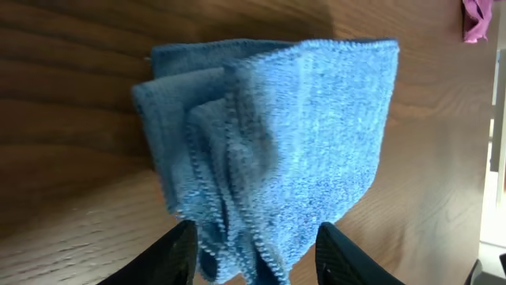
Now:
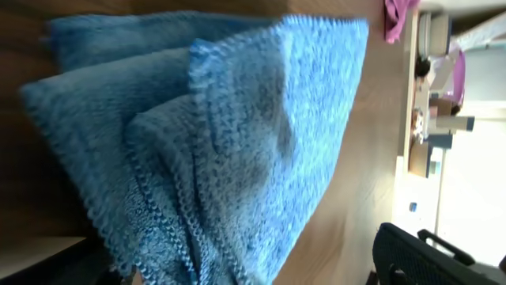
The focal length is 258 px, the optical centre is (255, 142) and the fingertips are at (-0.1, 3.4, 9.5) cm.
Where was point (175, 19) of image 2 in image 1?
[231, 45]
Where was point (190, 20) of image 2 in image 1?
[242, 45]
